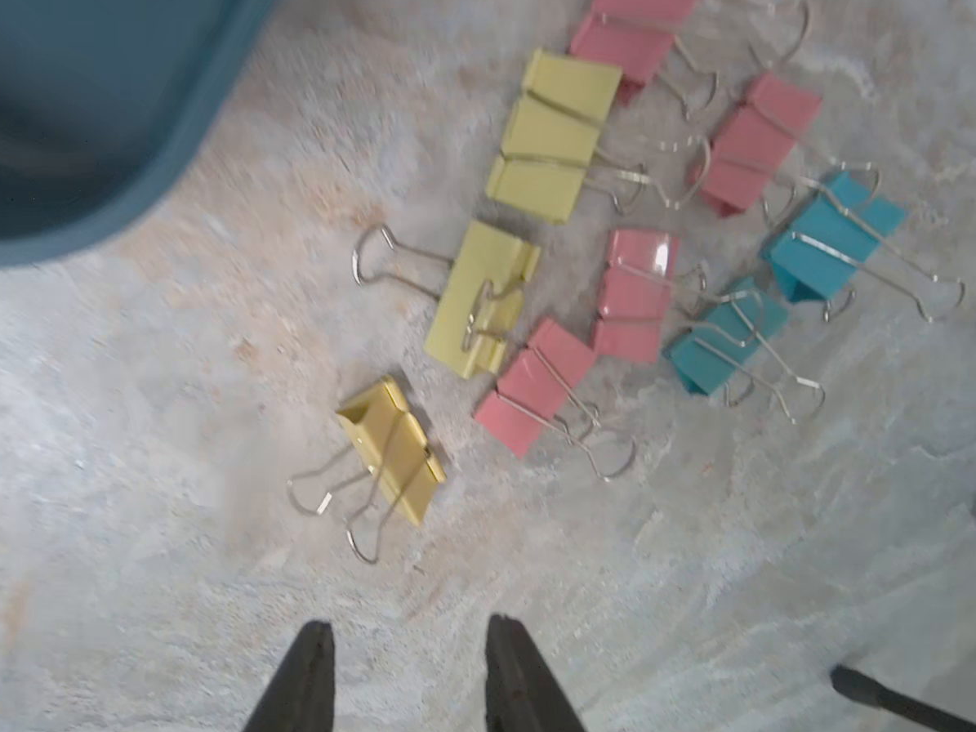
Starting at the yellow binder clip @ [479, 300] in the picture, which horizontal direction leads toward the pink binder clip @ [643, 252], left or right? Answer: Right
In Hebrew reading order, which of the pink binder clip @ [643, 252] or the yellow binder clip @ [479, 300] would be read last? Answer: The yellow binder clip
